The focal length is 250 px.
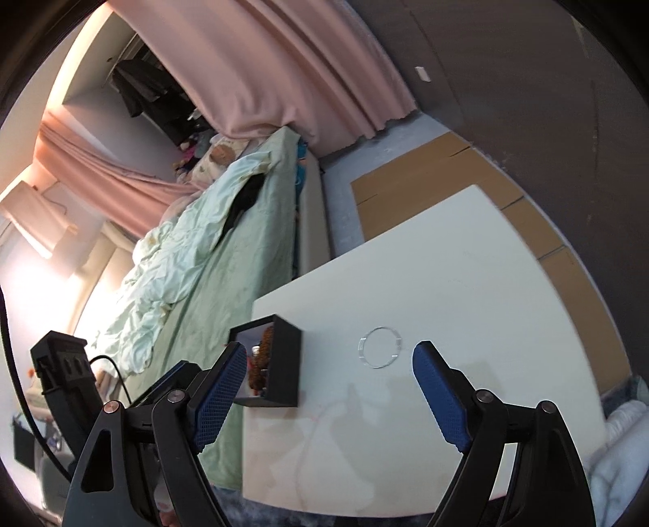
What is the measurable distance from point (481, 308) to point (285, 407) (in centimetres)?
26.7

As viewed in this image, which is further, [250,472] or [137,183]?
[137,183]

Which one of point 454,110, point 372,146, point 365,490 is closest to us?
point 365,490

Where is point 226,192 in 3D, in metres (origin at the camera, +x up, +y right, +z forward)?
(0.311, -0.366, 0.810)

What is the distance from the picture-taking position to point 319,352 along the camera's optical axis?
0.322 m

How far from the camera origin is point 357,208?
3.944 feet

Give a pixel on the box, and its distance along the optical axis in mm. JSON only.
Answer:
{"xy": [283, 365], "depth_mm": 300}

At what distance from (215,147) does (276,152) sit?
840mm

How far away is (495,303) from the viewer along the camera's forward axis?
214 millimetres

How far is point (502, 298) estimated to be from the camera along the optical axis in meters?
0.210

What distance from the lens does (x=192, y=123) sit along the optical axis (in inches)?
69.95

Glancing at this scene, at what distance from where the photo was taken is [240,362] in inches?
3.99

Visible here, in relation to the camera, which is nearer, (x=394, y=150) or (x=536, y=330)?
(x=536, y=330)

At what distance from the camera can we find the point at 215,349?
47.4 centimetres

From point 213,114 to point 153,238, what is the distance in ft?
2.839

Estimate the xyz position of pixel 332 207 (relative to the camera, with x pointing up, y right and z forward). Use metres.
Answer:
(0.393, 0.027, 1.341)

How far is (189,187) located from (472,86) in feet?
6.372

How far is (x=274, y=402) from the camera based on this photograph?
266 mm

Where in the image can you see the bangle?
(379, 347)
